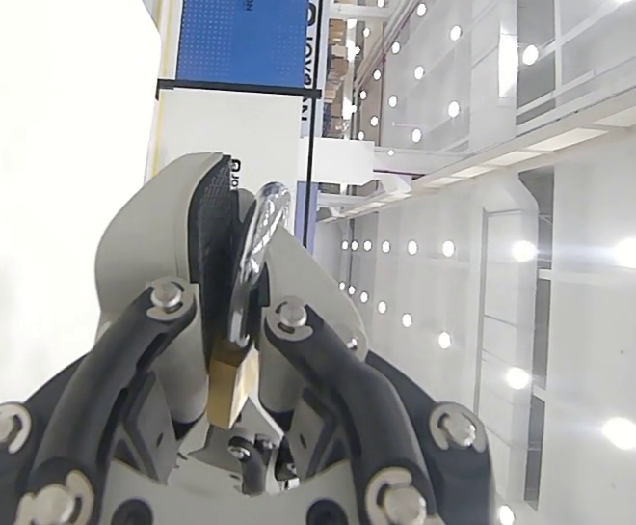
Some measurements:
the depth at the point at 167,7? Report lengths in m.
Roughly 2.910 m from the viewpoint.

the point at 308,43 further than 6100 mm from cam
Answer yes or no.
no

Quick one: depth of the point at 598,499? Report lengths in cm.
518.3 cm from the camera.

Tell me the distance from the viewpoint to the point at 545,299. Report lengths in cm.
I'd say 585.3 cm.

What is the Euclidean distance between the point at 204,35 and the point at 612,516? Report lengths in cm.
580.8 cm

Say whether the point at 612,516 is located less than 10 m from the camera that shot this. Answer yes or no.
yes

